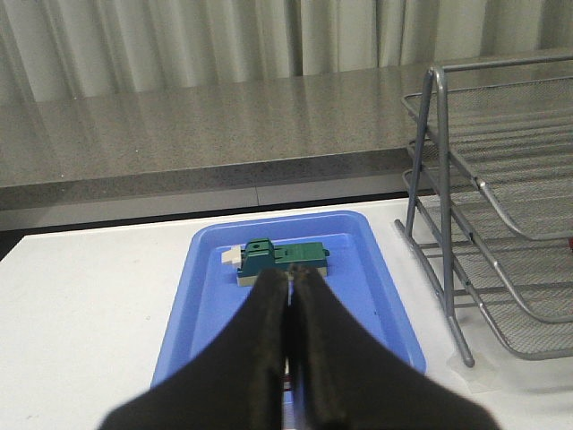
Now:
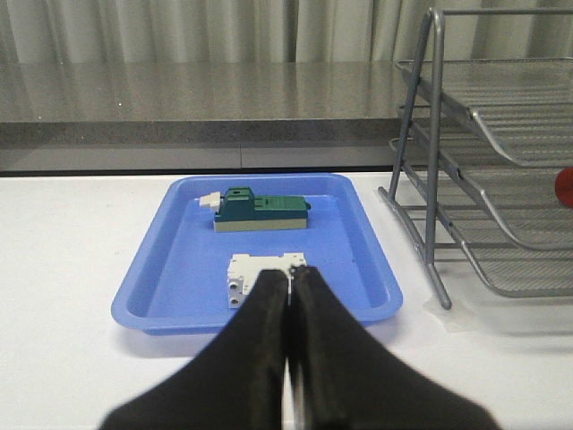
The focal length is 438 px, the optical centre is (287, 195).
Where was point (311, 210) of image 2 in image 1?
[330, 256]
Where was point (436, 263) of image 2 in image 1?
[456, 311]
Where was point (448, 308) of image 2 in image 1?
[471, 366]
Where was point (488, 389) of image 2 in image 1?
out of view
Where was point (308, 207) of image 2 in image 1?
[327, 254]
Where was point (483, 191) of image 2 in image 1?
[496, 262]
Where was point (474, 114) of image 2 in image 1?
[482, 184]
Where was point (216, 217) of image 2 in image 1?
[238, 272]
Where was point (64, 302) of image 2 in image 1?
[104, 378]
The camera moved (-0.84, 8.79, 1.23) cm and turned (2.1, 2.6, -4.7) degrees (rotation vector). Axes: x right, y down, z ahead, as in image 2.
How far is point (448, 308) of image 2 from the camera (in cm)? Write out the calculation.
Match in image 1: (471, 366)
Lens distortion: small
Without the rotation = (471, 366) rotated by (-2.1, -2.6, 4.7) degrees = (436, 395)
Shift in y = 395 - 308 = 87 px
Pixels from centre = 395 - 195 = 200 px
Depth = (focal length * move down - pixels from centre * move ahead) / shift = (438 * 8.79 - 200 * 1.23) / 87 = (3850.02 - 246) / 87 = 3604.02 / 87 = 41.4 cm
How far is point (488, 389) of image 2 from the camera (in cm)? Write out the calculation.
Match in image 1: out of view, so can't triangulate
Estimated depth ≈ 34.5 cm
